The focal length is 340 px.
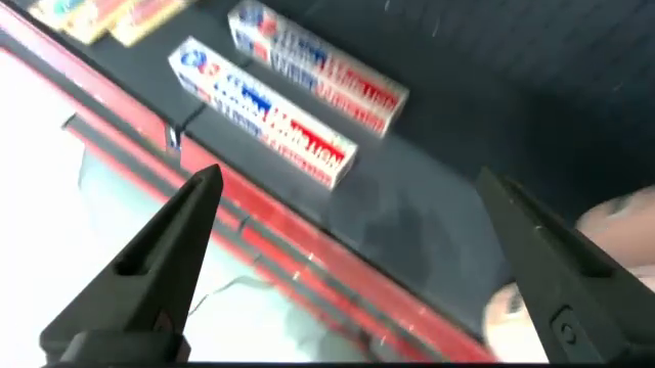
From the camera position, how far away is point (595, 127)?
0.371m

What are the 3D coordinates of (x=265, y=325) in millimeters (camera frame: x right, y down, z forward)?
(-191, 432, 1073)

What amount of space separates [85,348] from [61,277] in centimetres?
134.4

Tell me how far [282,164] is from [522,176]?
261 millimetres

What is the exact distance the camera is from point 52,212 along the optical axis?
1105 millimetres

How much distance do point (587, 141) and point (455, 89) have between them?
0.157 m

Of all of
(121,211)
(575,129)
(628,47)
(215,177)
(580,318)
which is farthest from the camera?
(121,211)

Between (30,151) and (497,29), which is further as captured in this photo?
(30,151)

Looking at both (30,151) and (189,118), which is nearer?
(189,118)

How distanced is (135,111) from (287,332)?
34.67 inches

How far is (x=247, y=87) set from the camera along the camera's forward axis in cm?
33.3

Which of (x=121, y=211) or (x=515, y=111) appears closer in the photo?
(x=515, y=111)

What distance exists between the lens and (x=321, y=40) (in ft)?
1.359

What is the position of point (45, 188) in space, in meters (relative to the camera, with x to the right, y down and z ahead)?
(-0.934, -0.005, 1.120)

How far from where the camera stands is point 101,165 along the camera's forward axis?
1149 millimetres

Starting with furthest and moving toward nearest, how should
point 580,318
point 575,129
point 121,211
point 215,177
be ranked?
point 121,211 > point 575,129 > point 215,177 > point 580,318

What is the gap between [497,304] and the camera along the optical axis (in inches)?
11.53

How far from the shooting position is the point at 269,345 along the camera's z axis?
1.063 meters

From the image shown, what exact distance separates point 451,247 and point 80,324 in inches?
12.66

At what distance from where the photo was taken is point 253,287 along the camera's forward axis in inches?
42.50

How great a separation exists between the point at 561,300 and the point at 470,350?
0.270 m

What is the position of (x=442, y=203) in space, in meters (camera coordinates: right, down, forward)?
(0.122, 0.015, 0.350)

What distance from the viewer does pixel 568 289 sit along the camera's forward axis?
0.081 m
